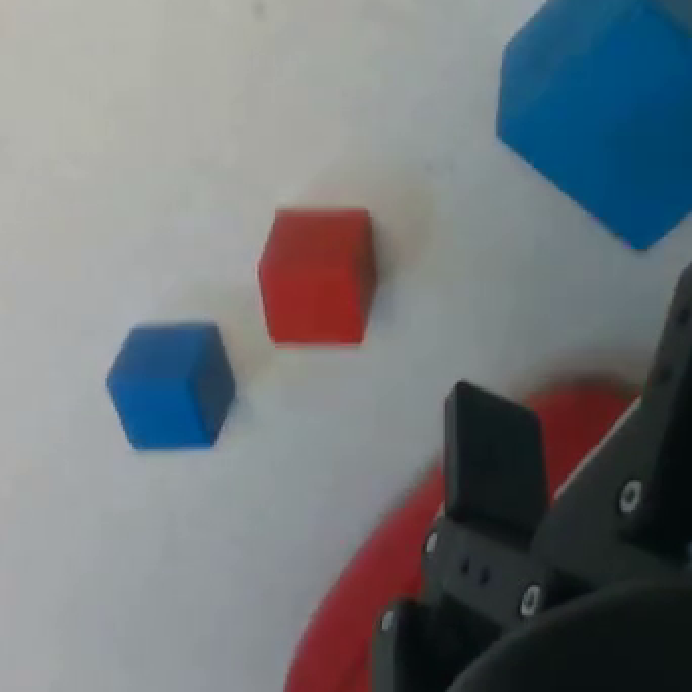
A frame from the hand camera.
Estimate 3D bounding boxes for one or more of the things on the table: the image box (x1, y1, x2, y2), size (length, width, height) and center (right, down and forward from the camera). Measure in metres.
1. red cube: [259, 210, 376, 344]; [0.031, 0.028, 0.030]; [-0.006, -0.022, 0.368] m
2. blue cube: [107, 322, 235, 449]; [0.029, 0.029, 0.030]; [-0.054, 0.011, 0.404] m

